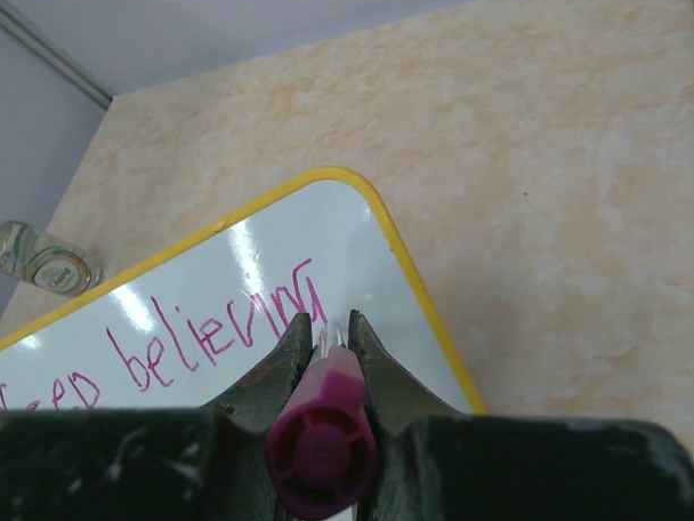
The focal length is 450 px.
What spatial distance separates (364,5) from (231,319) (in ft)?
1.650

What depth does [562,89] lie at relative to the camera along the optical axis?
40.8cm

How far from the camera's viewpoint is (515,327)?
340 millimetres

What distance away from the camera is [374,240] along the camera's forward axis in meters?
0.197

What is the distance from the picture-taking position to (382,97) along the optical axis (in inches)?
19.98

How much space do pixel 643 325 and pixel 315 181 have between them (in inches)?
9.99

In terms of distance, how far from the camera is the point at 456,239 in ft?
1.289

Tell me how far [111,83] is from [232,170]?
44.1 cm

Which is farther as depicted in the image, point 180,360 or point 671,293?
point 671,293

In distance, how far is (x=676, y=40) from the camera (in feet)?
1.240

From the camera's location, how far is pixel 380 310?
206 mm

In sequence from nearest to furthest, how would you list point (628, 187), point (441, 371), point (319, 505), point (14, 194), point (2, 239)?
point (319, 505) < point (441, 371) < point (628, 187) < point (2, 239) < point (14, 194)

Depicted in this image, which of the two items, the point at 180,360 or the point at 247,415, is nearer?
the point at 247,415

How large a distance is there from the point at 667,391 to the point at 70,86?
0.978m

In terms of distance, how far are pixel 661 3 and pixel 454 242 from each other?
0.939 feet

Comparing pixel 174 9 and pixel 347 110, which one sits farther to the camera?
pixel 174 9

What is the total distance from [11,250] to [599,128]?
62.5 centimetres

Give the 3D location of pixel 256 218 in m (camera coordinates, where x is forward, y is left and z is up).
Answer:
(0.204, 0.041, 0.019)

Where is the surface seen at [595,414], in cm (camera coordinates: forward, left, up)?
(29.4, -16.5, -10.2)

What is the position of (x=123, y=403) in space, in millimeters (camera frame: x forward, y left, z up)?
(250, 126, -81)

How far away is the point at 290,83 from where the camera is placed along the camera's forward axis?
599mm

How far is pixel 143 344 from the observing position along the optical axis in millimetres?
236

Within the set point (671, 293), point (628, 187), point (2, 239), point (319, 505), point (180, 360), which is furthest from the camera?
point (2, 239)
